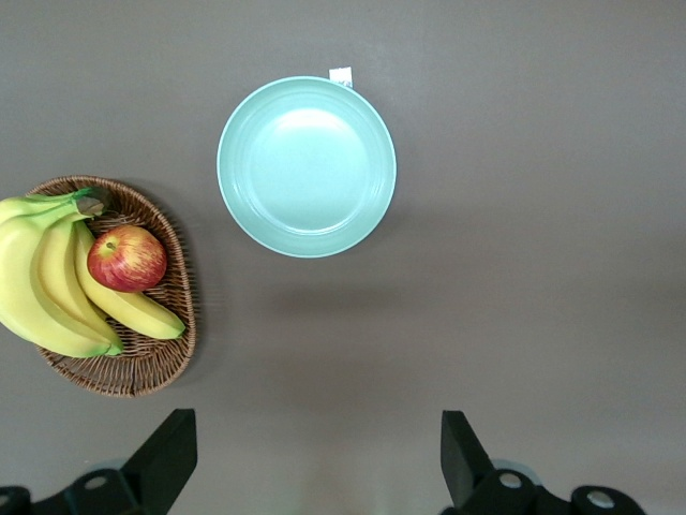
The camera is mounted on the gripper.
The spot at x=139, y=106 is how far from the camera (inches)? 18.3 in from the camera.
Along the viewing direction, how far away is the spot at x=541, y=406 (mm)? I'd estimate 576 mm.
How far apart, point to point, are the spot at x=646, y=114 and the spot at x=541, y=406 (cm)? 39.0 cm or so.
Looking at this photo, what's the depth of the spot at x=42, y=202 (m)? Looks like 0.414 m.
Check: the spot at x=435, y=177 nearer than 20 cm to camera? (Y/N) N
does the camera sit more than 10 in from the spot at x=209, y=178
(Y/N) Y
